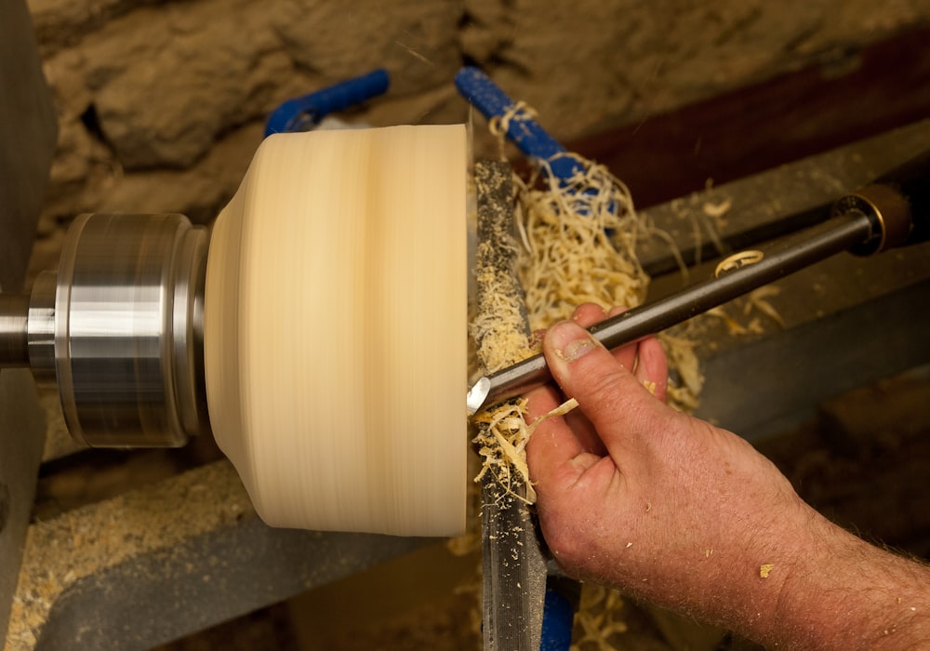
the tool shaft depth (centimeters):
48.9
the tool shaft estimated length (centimeters):
19.8
the blue rubber grip at (516, 127) z-depth (centimeters):
60.2
the tool shaft grip opening (centimeters):
1.3
